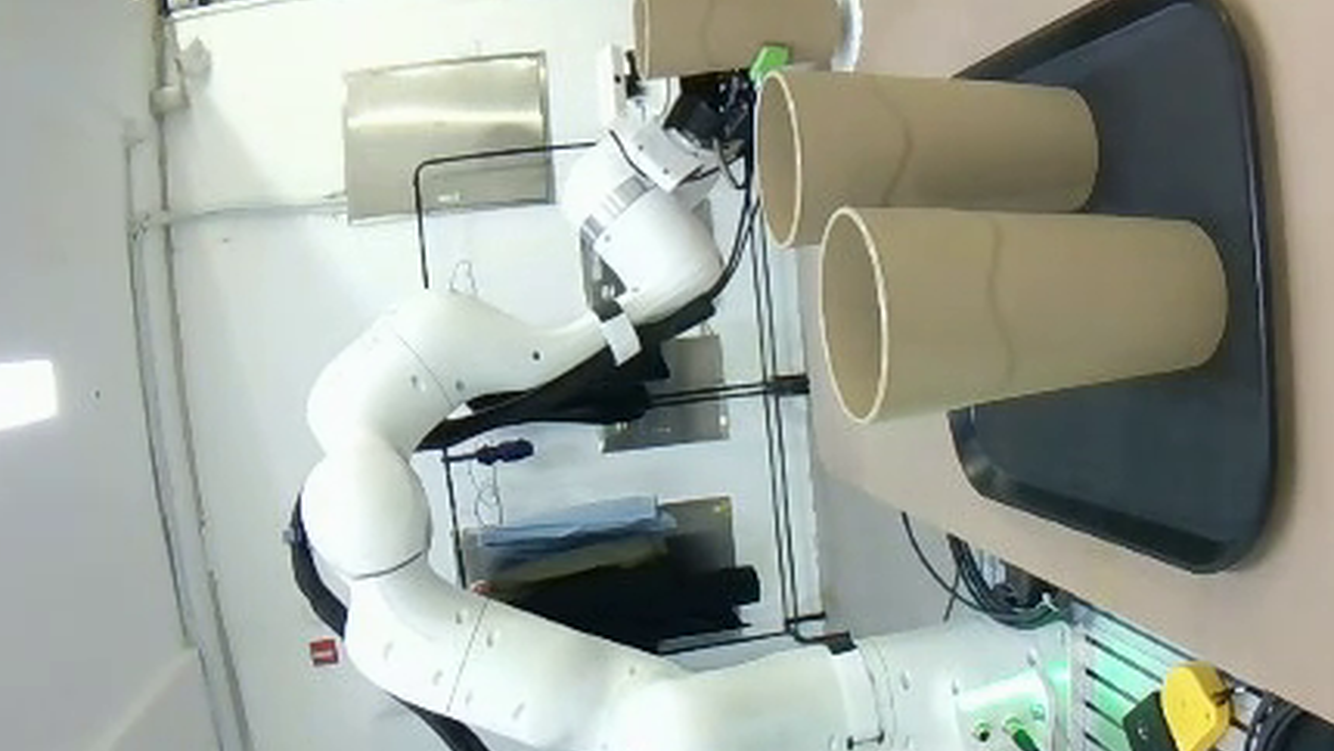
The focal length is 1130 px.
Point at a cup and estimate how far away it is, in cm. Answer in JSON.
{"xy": [842, 138], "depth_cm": 47.6}
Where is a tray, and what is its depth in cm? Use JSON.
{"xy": [1158, 467], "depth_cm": 51.8}
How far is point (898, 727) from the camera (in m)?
0.97
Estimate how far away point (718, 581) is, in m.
4.12
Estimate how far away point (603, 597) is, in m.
4.06
